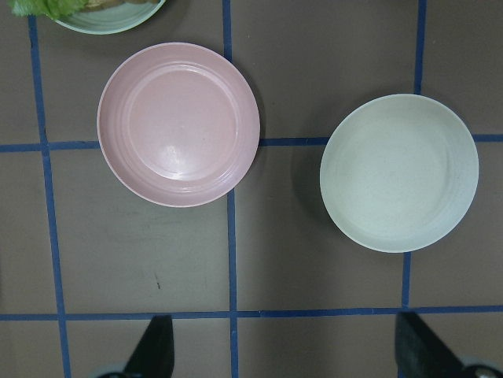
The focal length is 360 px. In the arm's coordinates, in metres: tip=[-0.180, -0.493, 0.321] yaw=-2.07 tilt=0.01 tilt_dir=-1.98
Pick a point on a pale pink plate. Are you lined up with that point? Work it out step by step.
Pale pink plate: at (178, 124)
Going straight down, the gripper lands at: (261, 205)
Gap right in the image ≈ -0.106 m
Gap up in the image ≈ 0.109 m
Image right, in the arm's axes = (cos(yaw), sin(yaw)) = (cos(-2.07), sin(-2.07)) = (-0.479, -0.878)
Image up, in the arm's axes = (-sin(yaw), cos(yaw)) = (0.878, -0.479)
Move = gap right × image right + gap up × image up = -0.106 × (-0.479, -0.878) + 0.109 × (0.878, -0.479) = (0.146, 0.041) m
New position = tip + move = (-0.180, -0.493) + (0.146, 0.041) = (-0.034, -0.452) m
Distance to move = √(0.146² + 0.041²) = 0.152 m
Lined up (within 0.02 m)? 0.152 ≥ 0.02, so no
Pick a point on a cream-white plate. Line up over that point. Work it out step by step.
Cream-white plate: at (398, 172)
Going straight down, the gripper lands at: (261, 205)
Gap right in the image ≈ 0.180 m
Gap up in the image ≈ 0.042 m
Image right, in the arm's axes = (cos(yaw), sin(yaw)) = (cos(-2.07), sin(-2.07)) = (-0.479, -0.878)
Image up, in the arm's axes = (-sin(yaw), cos(yaw)) = (0.878, -0.479)
Move = gap right × image right + gap up × image up = 0.180 × (-0.479, -0.878) + 0.042 × (0.878, -0.479) = (-0.049, -0.178) m
New position = tip + move = (-0.180, -0.493) + (-0.049, -0.178) = (-0.229, -0.671) m
Distance to move = √((-0.049)² + (-0.178)²) = 0.185 m
Lined up to begin with (within 0.02 m)? 0.185 ≥ 0.02, so no
